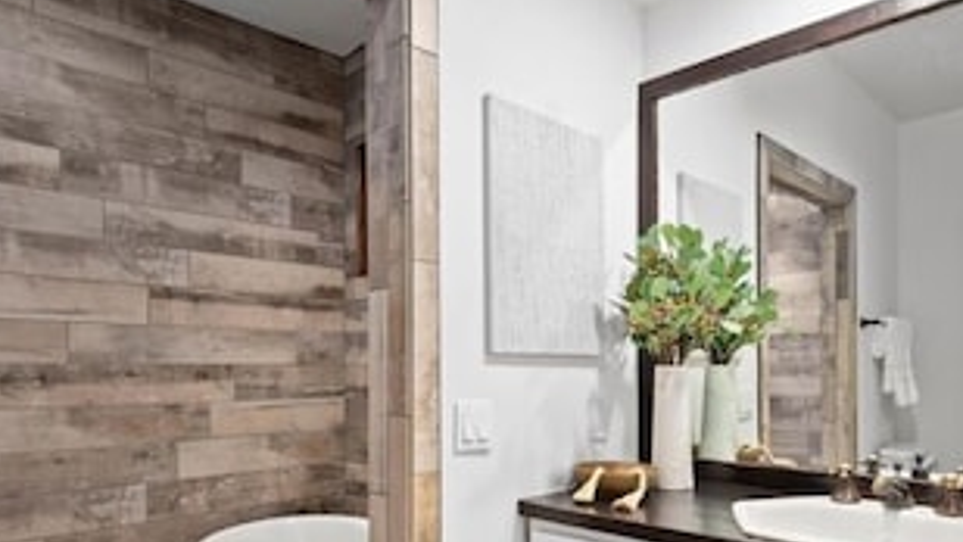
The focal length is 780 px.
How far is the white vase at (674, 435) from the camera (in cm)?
215.5
